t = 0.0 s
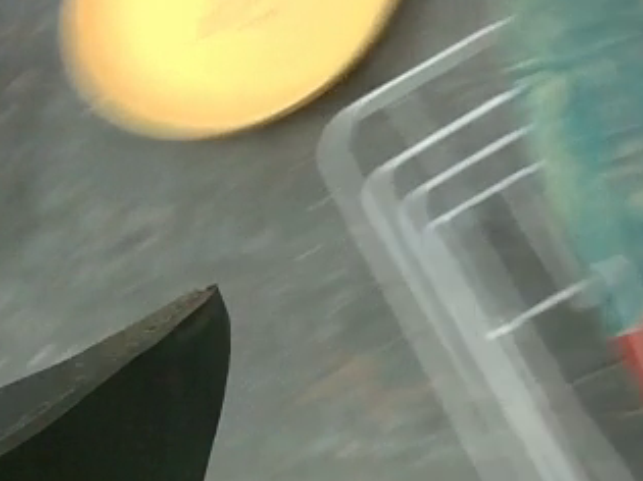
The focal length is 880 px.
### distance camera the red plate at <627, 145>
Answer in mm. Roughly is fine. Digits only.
295

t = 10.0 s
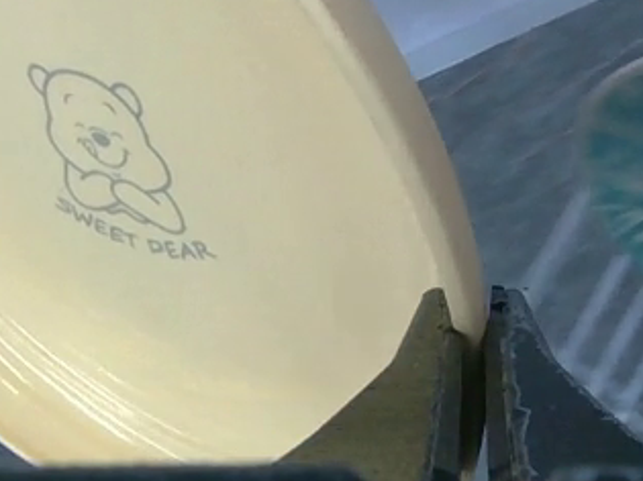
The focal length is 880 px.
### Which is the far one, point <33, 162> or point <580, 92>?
point <580, 92>

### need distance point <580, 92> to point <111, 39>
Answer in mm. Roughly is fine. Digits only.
318

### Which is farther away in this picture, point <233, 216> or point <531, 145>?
point <531, 145>

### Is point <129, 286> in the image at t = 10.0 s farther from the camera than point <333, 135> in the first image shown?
no

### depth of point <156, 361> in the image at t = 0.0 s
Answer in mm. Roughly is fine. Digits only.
122

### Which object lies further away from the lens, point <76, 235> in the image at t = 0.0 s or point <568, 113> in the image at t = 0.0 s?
point <76, 235> in the image at t = 0.0 s

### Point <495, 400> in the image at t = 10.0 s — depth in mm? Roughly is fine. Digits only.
94

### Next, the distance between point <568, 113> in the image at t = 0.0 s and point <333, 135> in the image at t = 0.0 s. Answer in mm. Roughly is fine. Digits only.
175

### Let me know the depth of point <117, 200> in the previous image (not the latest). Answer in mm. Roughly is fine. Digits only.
512

